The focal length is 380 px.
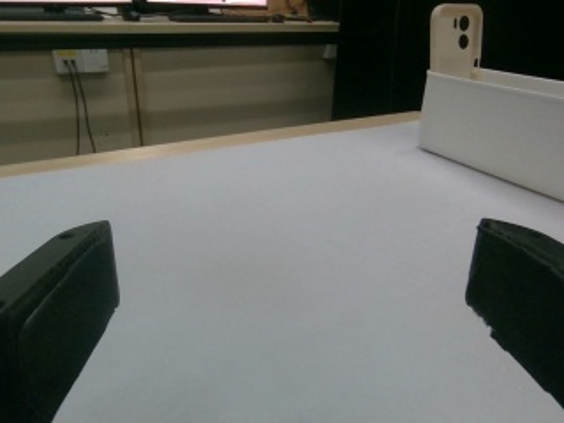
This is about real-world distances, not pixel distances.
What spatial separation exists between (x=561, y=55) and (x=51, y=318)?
4.129ft

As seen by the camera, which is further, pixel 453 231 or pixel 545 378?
pixel 453 231

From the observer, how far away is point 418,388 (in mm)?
195

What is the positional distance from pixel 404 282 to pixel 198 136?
1.489 meters

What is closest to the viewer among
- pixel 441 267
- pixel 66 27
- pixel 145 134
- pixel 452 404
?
pixel 452 404

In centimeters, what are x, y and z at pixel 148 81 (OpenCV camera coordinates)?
(-50.7, -49.2, 141.6)

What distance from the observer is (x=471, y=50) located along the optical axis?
19.69 inches

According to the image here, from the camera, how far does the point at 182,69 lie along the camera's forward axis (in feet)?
4.818

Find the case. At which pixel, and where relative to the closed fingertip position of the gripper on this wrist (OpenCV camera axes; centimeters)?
[457, 34], offset (21.1, -22.4, 36.7)

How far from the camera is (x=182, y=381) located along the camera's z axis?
18.5cm

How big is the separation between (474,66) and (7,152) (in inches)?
54.91

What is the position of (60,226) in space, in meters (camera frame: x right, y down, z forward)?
(-0.176, 0.012, 0.290)

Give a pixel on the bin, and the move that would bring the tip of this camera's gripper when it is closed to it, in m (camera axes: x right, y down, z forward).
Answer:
(524, 140), offset (0.239, -0.079, 0.284)

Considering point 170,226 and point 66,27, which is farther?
point 66,27

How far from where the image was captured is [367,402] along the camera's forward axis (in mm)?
185

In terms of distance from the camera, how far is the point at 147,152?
49.3cm

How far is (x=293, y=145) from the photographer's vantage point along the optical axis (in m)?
0.478

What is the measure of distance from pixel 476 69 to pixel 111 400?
540 mm

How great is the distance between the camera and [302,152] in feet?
1.516
